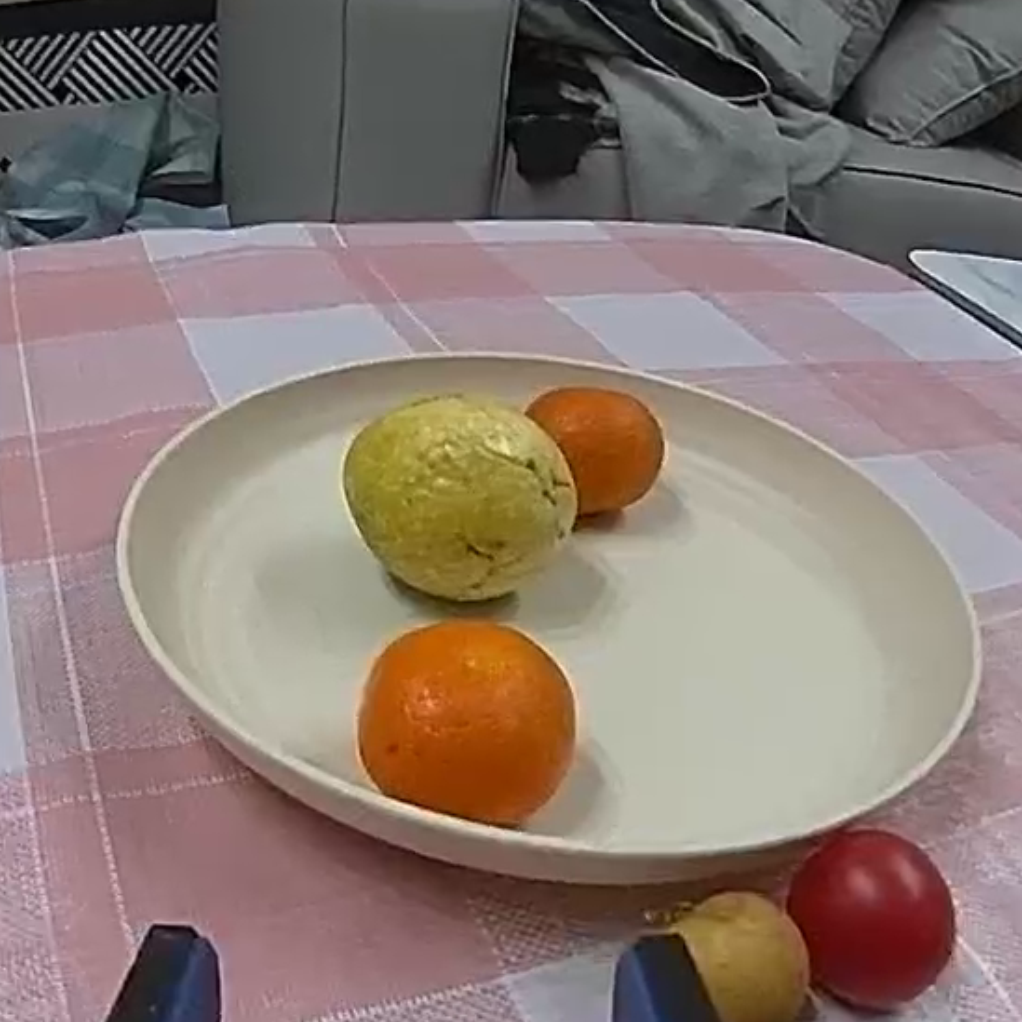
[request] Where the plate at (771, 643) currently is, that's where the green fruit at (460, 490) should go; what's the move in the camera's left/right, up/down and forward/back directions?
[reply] 7.7cm right, 3.2cm down, 2.6cm forward
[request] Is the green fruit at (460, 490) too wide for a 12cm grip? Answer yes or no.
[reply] No
